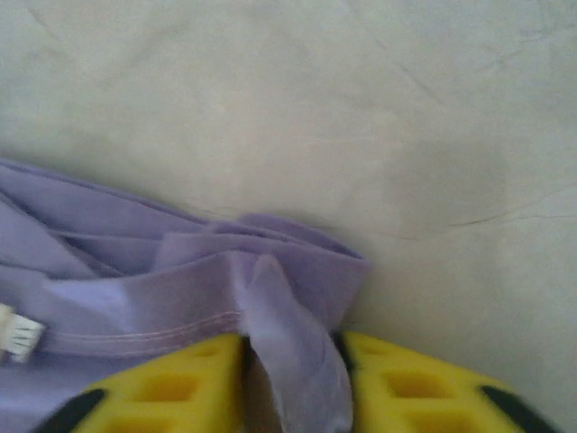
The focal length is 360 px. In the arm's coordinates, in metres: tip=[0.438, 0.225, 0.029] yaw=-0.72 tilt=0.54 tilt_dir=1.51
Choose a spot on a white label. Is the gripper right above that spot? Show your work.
White label: pixel (18, 333)
Spot straight below the gripper: (290, 351)
Offset right in the picture ≈ -0.085 m
Offset up in the picture ≈ 0.000 m
Picture right, in the arm's axes = (cos(yaw), sin(yaw)) = (cos(-0.72), sin(-0.72)) = (0.752, -0.659)
Picture up, in the arm's axes = (-sin(yaw), cos(yaw)) = (0.659, 0.752)
Move = offset right × picture right + offset up × picture up = -0.085 × (0.752, -0.659) + 0.000 × (0.659, 0.752) = (-0.064, 0.056) m
Goal = tip + move = (0.438, 0.225) + (-0.064, 0.056) = (0.374, 0.281) m
Distance to move = √((-0.064)² + 0.056²) = 0.085 m
Lined up (within 0.02 m)? 0.085 ≥ 0.02, so no
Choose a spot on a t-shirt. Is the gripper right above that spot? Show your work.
T-shirt: pixel (136, 280)
Spot straight below the gripper: (290, 351)
Offset right in the picture ≈ -0.047 m
Offset up in the picture ≈ 0.017 m
Picture right, in the arm's axes = (cos(yaw), sin(yaw)) = (cos(-0.72), sin(-0.72)) = (0.752, -0.659)
Picture up, in the arm's axes = (-sin(yaw), cos(yaw)) = (0.659, 0.752)
Move = offset right × picture right + offset up × picture up = -0.047 × (0.752, -0.659) + 0.017 × (0.659, 0.752) = (-0.024, 0.044) m
Goal = tip + move = (0.438, 0.225) + (-0.024, 0.044) = (0.414, 0.269) m
Distance to move = √((-0.024)² + 0.044²) = 0.050 m
Lined up (within 0.02 m)? 0.050 ≥ 0.02, so no
